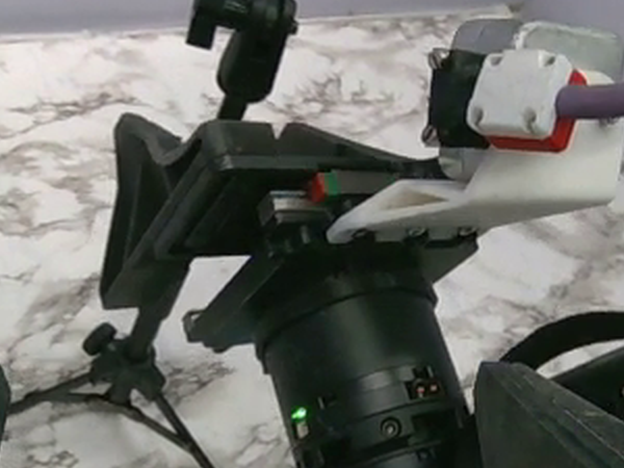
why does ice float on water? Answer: ice floats because water expands as it freezes, making it less dense than liquid water.
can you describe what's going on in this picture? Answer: a black robotic gripper or similar device, with a white bracket and camera-like module attached, takes up much of the view. there's a small black tripod behind it, and the surface underneath has a white and grey-brown marbled pattern.
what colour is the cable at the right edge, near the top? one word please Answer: purple
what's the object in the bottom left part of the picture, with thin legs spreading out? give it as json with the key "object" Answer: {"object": "tripod"}
What's the camera-distance offset of pixel (217, 419) beyond pixel (246, 273)? Answer in millimeters. Roughly is fine. Number only. Answer: 271
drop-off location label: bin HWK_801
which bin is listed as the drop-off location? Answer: the drop-off location is bin HWK_801.
